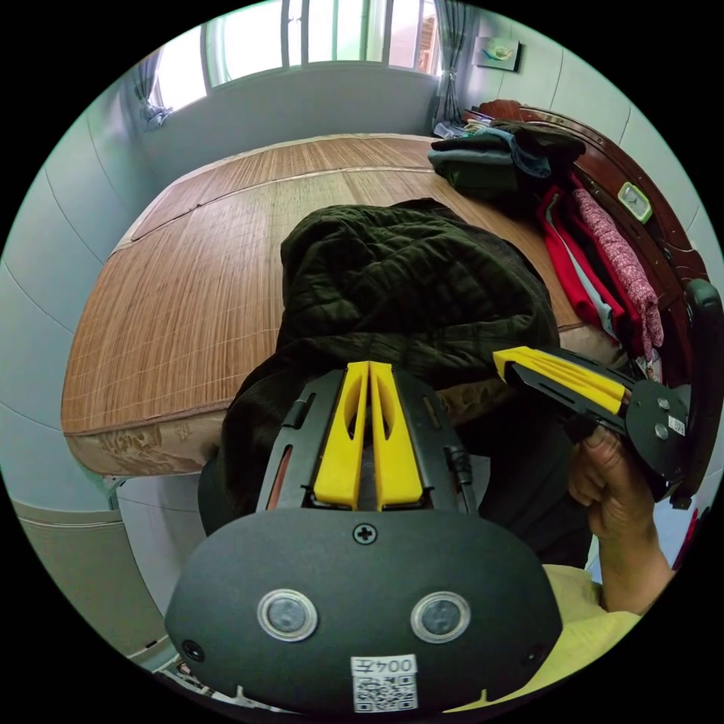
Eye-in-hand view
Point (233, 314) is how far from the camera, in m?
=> Approximately 0.324 m.
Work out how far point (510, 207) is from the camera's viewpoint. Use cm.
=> It's about 52.5 cm away.
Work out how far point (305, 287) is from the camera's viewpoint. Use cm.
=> About 27.6 cm.
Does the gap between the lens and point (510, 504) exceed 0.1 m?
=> Yes.
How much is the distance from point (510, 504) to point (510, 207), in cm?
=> Close to 90.0 cm.
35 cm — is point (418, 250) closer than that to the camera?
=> Yes.
